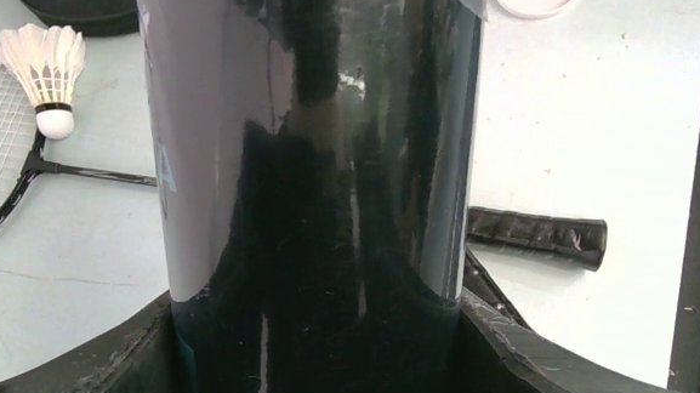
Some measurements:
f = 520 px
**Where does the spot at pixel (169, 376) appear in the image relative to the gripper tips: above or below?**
Below

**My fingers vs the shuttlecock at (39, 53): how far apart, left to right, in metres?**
Left 0.217 m

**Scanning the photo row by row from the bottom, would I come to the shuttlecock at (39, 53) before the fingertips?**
No

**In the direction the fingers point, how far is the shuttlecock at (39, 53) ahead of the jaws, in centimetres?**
27.4 cm

